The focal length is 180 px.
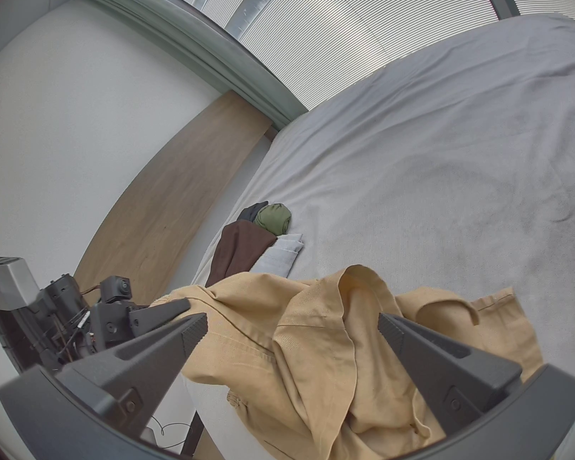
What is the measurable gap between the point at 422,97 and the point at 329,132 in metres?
0.327

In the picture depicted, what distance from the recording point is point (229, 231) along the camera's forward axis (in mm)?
537

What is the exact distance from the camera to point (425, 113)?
11.47 inches

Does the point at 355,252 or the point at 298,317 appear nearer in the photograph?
the point at 298,317

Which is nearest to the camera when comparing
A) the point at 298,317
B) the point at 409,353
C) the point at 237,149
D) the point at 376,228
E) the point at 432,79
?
the point at 409,353

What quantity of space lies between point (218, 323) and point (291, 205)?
0.382 meters

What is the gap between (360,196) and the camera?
1.061 ft

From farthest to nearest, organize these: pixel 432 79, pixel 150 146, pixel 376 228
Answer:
pixel 150 146
pixel 432 79
pixel 376 228

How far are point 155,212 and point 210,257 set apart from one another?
0.336 metres

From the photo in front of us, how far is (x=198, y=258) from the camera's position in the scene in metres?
0.833

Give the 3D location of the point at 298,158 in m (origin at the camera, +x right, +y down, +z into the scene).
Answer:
(0.039, -0.263, 0.653)

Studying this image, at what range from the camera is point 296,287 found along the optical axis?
21.4 centimetres

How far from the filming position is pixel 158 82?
0.796m

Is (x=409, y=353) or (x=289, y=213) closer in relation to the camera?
(x=409, y=353)

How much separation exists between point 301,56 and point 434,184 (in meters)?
1.129

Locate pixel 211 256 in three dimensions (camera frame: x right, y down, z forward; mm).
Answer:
(-314, 110, 732)

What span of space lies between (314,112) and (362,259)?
96.1cm

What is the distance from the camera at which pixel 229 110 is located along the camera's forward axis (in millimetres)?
1018

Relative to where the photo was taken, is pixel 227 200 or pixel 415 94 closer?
pixel 415 94

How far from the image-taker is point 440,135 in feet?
0.792

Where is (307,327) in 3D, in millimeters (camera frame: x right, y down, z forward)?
(19, 98, 173)

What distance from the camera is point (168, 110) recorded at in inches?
33.19

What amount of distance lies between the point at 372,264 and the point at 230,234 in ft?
1.325
